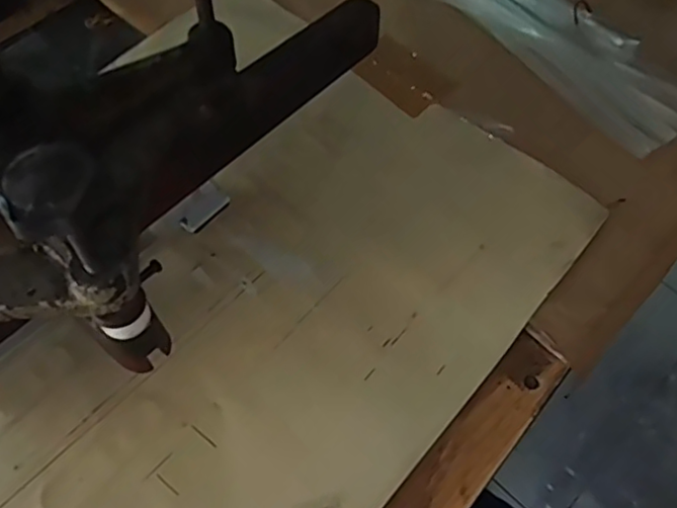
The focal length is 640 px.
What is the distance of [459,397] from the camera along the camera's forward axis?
0.343 meters

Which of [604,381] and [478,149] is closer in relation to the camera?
[478,149]

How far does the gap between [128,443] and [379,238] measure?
0.179m

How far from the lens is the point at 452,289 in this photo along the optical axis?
0.368 m

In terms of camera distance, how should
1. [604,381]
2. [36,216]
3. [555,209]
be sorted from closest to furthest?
[36,216], [555,209], [604,381]

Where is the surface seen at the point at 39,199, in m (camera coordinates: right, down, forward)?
(-0.091, -0.016, 0.198)

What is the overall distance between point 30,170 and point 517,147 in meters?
0.308

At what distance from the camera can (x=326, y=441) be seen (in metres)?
0.326

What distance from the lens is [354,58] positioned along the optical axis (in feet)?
1.316

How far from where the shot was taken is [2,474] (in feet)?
1.023

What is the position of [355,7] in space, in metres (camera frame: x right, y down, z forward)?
(0.011, -0.155, 0.404)

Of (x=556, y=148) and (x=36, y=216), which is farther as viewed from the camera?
(x=556, y=148)

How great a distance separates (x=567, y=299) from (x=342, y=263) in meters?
0.131

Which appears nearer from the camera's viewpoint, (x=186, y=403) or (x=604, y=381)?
(x=186, y=403)

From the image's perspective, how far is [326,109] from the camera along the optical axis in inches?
17.34

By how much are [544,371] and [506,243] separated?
0.078m

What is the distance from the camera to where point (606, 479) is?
44.94 inches

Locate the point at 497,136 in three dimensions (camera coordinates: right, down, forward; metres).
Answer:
(0.106, -0.079, 0.427)

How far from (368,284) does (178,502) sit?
0.498ft

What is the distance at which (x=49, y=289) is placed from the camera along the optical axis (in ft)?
0.828

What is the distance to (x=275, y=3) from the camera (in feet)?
1.602

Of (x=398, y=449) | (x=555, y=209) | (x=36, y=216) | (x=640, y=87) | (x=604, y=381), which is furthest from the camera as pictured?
(x=604, y=381)

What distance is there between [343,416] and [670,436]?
3.570ft
